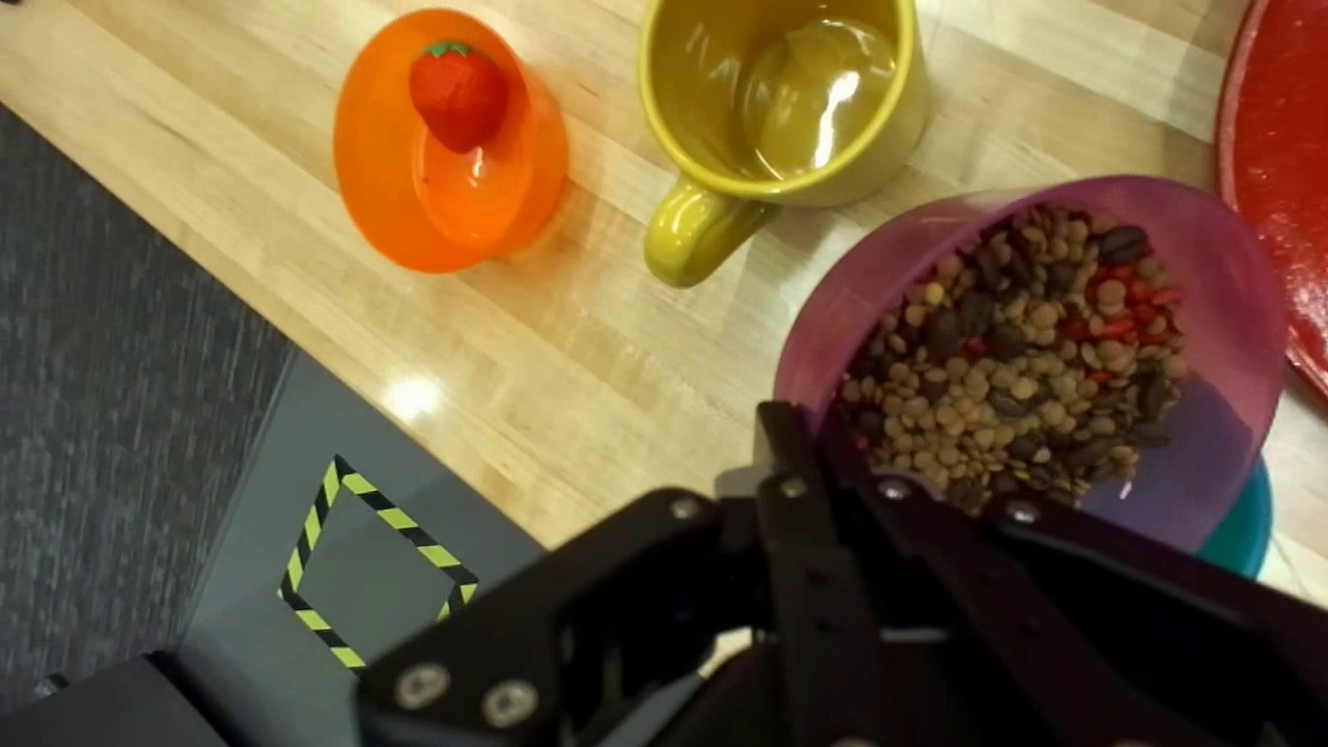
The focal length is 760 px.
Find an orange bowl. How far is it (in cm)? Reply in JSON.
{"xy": [374, 156], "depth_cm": 39.1}
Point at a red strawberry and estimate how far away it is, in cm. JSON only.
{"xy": [459, 99], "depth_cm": 35.5}
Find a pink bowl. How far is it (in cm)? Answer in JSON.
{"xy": [1240, 280], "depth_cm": 17.5}
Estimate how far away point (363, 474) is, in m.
1.83
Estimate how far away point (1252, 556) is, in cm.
22.9
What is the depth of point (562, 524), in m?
0.41
